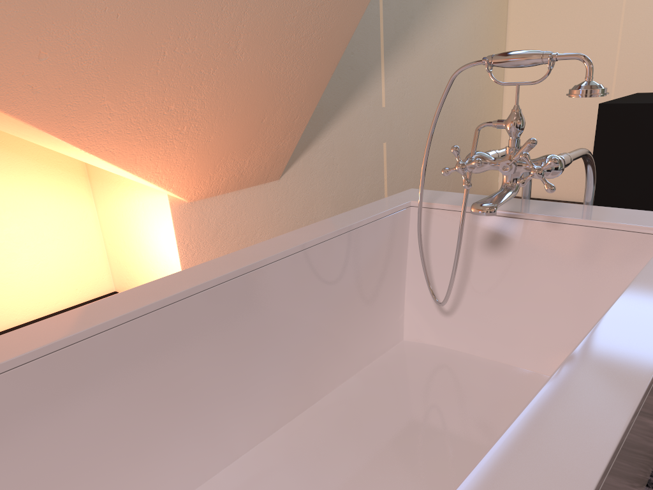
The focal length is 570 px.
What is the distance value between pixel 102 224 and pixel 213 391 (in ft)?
5.35

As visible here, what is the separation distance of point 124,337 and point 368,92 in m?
2.31

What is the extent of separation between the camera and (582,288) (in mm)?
1290

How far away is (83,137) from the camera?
1.55 m

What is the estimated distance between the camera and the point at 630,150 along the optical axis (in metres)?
2.77

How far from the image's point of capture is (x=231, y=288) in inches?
42.2

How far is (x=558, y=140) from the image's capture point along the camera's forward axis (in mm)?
4039

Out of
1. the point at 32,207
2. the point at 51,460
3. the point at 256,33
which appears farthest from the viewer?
the point at 32,207

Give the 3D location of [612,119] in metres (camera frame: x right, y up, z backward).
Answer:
(1.41, 0.73, -2.78)

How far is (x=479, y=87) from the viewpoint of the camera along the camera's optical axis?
387cm

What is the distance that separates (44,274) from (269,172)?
102cm

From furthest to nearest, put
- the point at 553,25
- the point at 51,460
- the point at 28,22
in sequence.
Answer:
the point at 553,25 → the point at 28,22 → the point at 51,460

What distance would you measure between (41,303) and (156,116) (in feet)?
3.71

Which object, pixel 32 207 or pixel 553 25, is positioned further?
pixel 553 25

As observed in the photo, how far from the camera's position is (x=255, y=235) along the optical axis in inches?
97.3

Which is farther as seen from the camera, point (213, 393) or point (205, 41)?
point (205, 41)

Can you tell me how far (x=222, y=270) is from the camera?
1.07 meters

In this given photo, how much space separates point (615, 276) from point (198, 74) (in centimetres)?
125

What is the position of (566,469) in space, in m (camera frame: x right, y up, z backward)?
(0.22, -0.18, -0.51)

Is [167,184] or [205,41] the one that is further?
[167,184]

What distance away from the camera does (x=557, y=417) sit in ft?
1.91

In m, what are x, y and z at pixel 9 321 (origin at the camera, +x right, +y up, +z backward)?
(-1.27, -0.22, -2.27)

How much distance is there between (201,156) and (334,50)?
24.3 inches
